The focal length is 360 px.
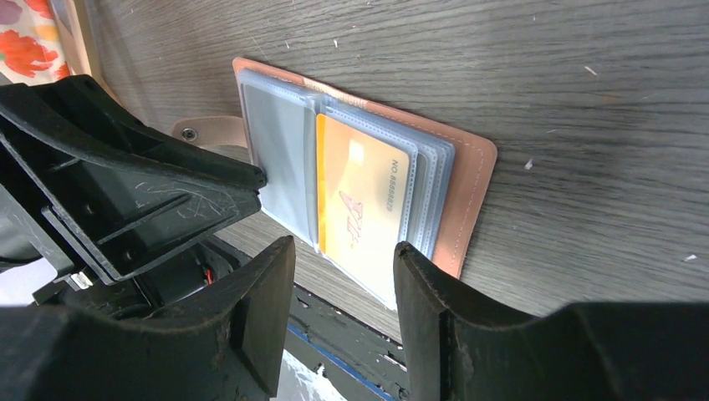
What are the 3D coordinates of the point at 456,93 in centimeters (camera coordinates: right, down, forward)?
(3.8, -4.0, 12.8)

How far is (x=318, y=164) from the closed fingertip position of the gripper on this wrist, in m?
0.05

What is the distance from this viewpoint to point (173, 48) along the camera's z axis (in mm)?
270

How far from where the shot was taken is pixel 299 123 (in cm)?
17.7

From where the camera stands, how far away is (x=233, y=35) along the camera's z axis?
0.21 metres

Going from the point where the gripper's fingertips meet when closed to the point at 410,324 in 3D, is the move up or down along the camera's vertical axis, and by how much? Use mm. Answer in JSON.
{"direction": "down", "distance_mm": 18}

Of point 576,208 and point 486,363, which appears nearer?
point 486,363

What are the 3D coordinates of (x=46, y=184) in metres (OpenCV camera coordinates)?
(-0.134, -0.009, 0.158)

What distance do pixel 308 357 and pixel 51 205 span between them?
237 millimetres

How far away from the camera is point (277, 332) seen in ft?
0.37

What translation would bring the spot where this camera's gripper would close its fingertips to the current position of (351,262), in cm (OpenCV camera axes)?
(0.4, 1.3, 4.5)

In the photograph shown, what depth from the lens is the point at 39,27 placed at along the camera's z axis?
293 millimetres

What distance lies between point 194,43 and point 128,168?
0.12m

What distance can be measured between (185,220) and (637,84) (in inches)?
7.59

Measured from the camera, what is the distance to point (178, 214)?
18.8cm

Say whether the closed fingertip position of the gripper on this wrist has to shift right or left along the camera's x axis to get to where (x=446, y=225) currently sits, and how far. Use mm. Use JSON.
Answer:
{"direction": "right", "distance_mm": 43}

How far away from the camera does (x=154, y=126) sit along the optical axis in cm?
37.7

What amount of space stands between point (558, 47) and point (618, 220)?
55 mm

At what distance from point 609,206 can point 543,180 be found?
0.067ft

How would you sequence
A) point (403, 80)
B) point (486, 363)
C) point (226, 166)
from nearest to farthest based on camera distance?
point (486, 363) < point (403, 80) < point (226, 166)

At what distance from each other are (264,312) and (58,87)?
0.19m

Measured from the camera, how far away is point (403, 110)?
0.484 feet

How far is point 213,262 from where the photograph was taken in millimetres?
397

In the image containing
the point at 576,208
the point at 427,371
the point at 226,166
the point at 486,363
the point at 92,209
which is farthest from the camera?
the point at 226,166

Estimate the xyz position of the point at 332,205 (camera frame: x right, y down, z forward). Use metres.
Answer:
(-0.009, 0.000, 0.185)

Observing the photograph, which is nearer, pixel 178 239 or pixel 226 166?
pixel 178 239

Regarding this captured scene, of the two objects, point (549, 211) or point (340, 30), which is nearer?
point (549, 211)
